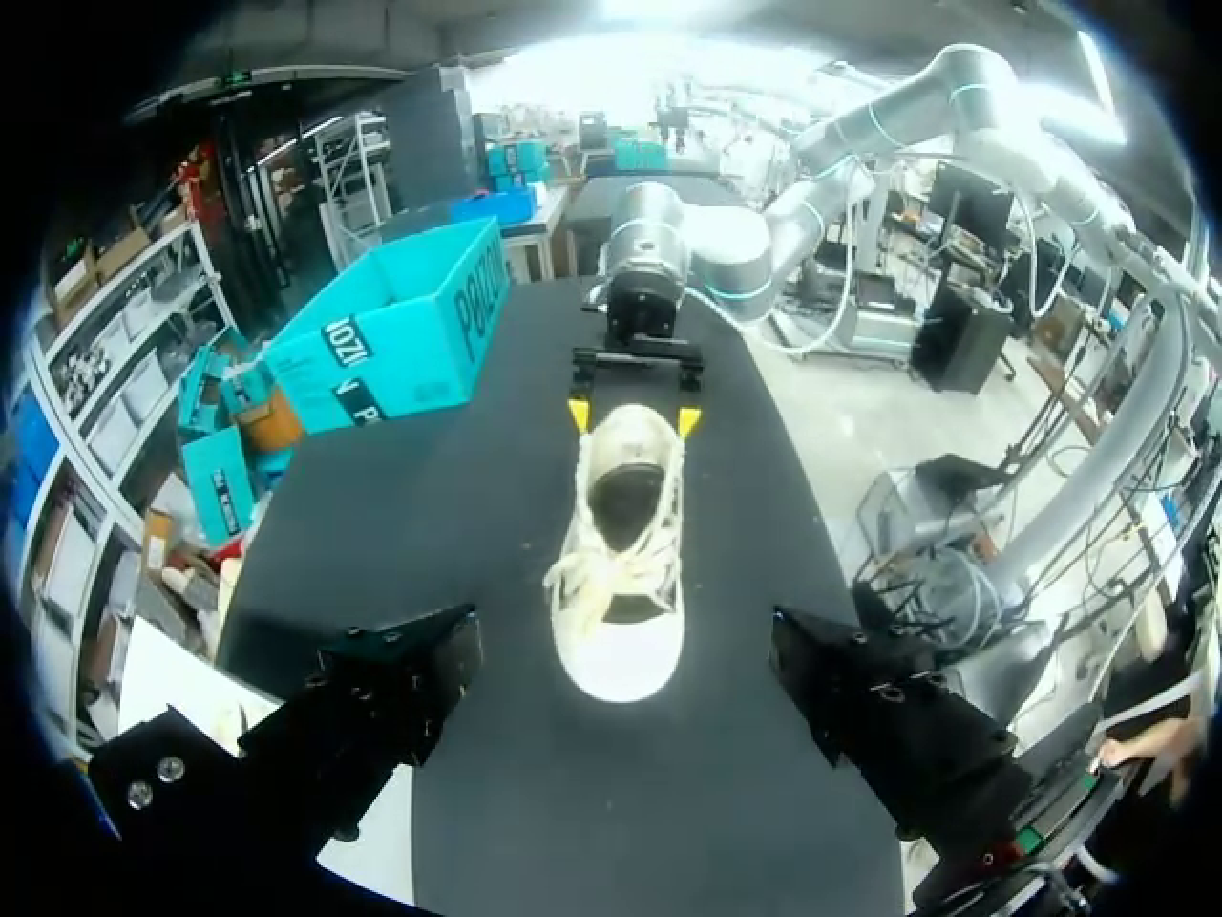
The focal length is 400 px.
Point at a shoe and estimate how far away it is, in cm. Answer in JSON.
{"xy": [613, 583], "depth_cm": 24.9}
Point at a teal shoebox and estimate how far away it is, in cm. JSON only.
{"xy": [392, 339], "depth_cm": 39.4}
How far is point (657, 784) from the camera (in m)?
0.220
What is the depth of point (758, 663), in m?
0.276
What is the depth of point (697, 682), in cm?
27.0
